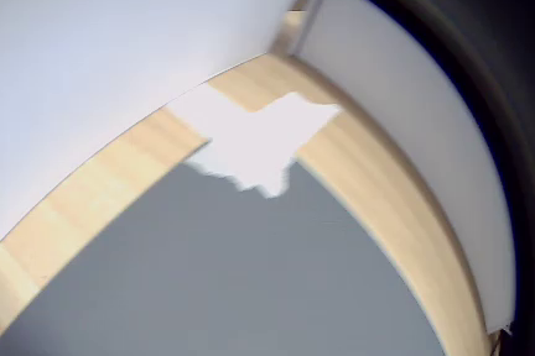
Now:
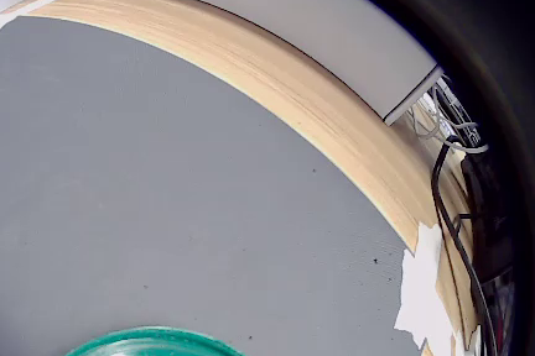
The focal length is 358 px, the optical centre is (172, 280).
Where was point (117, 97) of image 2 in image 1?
out of view
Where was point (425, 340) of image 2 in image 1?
out of view
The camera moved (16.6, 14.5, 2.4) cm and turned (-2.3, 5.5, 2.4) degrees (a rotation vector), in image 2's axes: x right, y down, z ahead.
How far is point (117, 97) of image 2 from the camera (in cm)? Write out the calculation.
In image 1: out of view, so can't triangulate
Estimated depth: about 12.6 cm
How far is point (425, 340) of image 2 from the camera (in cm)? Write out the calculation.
In image 1: out of view, so can't triangulate
Estimated depth: about 12.5 cm
